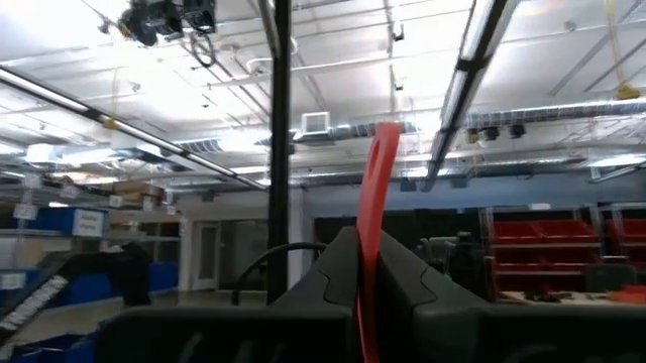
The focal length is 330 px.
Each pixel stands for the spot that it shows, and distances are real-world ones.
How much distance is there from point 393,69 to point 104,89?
3.07 meters

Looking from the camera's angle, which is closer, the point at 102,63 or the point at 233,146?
the point at 102,63

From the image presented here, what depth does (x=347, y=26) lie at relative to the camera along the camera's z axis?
9.108 ft

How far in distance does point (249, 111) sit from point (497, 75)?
273.3cm

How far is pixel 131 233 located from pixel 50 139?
6.351 feet

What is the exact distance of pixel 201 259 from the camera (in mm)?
4903

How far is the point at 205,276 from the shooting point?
4.82 meters

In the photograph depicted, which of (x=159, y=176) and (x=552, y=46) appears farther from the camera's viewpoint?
(x=159, y=176)

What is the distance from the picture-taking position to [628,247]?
3.41 m

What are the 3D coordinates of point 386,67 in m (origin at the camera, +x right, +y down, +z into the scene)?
(0.610, -1.153, 3.226)

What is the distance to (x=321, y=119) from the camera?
387.7 cm

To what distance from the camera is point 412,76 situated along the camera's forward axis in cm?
333.1

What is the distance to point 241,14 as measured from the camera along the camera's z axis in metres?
2.69

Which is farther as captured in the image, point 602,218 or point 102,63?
point 602,218

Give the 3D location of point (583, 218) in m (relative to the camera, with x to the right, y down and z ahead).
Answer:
(2.972, 0.398, 3.704)

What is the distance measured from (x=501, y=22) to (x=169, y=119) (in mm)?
3734

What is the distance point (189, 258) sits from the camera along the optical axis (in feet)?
16.11

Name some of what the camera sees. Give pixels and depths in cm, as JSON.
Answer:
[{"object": "thin red handle", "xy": [375, 232], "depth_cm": 8.4}]
